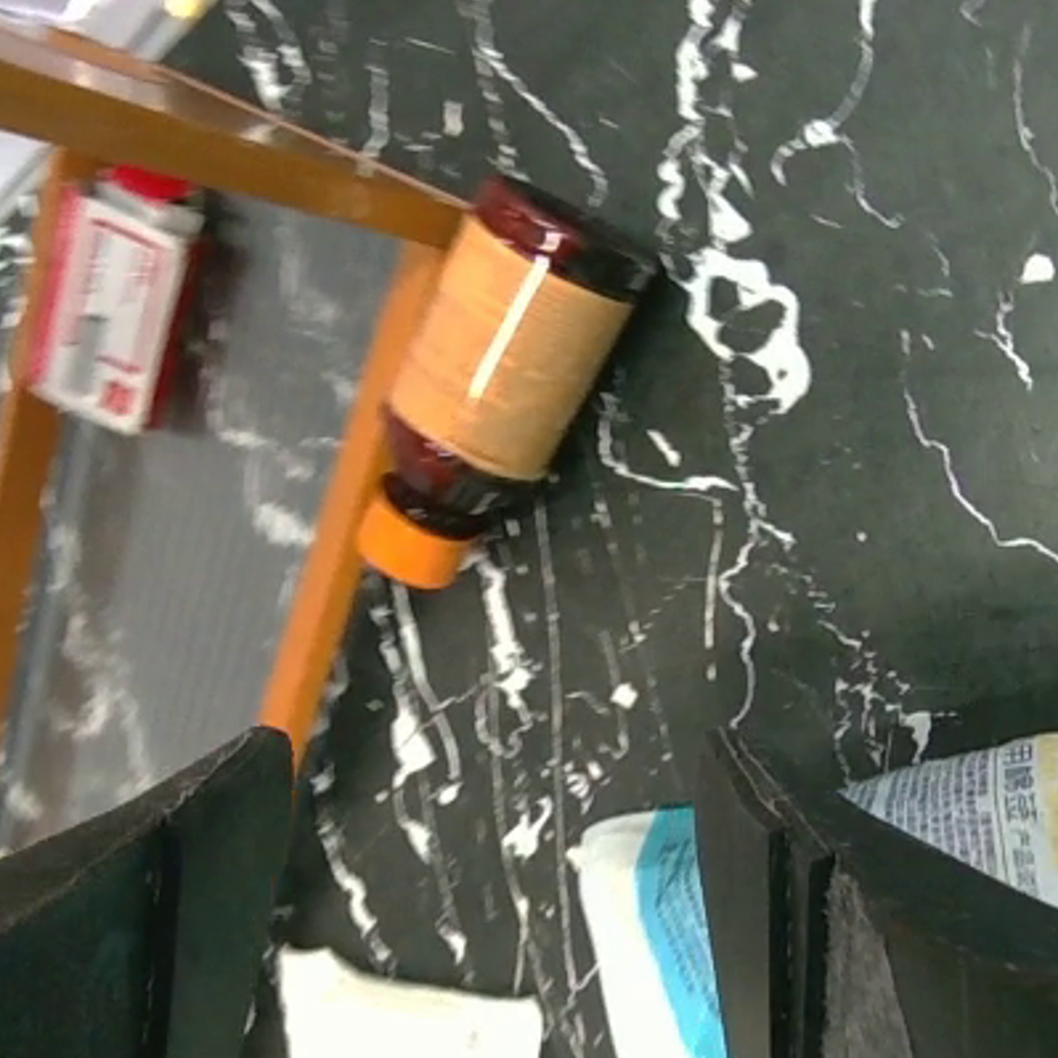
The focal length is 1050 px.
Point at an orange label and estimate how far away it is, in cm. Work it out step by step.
Position in the image: (513, 340)
Opposite edges: (452, 450), (548, 264)
Span in the image = sqrt((548 - 452)^2 + (450 - 264)^2) = 209 px
Physical span: about 4.7 cm
Distance from the camera = focal length * physical span / span in the image = 1050 * 4.7 / 209 = 23.6 cm
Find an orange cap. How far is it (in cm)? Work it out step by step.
Position in the image: (425, 560)
Opposite edges: (362, 524), (454, 571)
Span in the image = sqrt((454 - 362)^2 + (571 - 524)^2) = 103 px
Physical span: about 2.7 cm
Distance from the camera = focal length * physical span / span in the image = 1050 * 2.7 / 103 = 27.5 cm
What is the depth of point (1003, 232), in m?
0.209
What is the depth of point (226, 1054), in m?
0.116
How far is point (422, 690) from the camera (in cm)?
31.5
